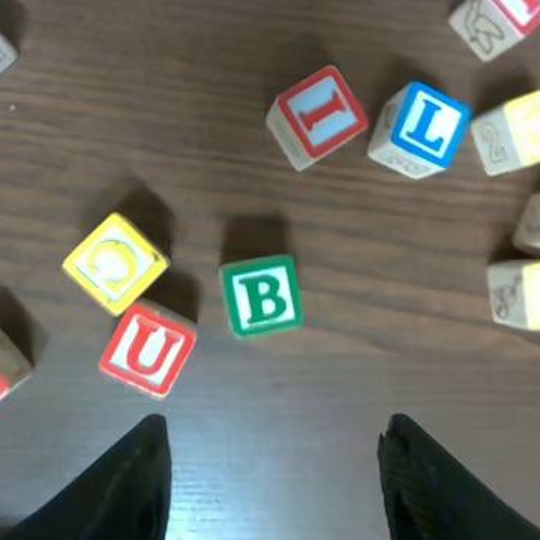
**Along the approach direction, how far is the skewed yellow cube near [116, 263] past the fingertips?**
10.2 cm from the fingertips.

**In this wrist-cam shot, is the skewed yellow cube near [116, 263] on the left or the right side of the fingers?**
Should be left.

